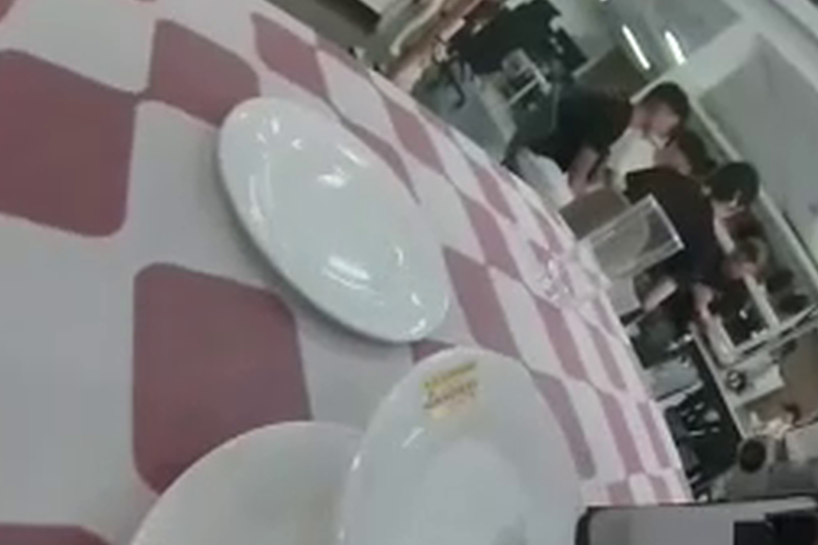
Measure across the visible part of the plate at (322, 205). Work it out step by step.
True size ≈ 15.1 cm
Edge pixels: (230, 116), (437, 323)
Size in pixels = sqrt((437 - 230)^2 + (323 - 116)^2) = 293 px
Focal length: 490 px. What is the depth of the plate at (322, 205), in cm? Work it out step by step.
Depth = focal length * true size / size in pixels = 490 * 15.1 / 293 = 25.3 cm
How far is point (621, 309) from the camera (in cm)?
161.4
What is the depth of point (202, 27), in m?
0.268
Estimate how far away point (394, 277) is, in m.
0.271
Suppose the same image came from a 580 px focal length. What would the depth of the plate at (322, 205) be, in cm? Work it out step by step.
Depth = focal length * true size / size in pixels = 580 * 15.1 / 293 = 29.9 cm
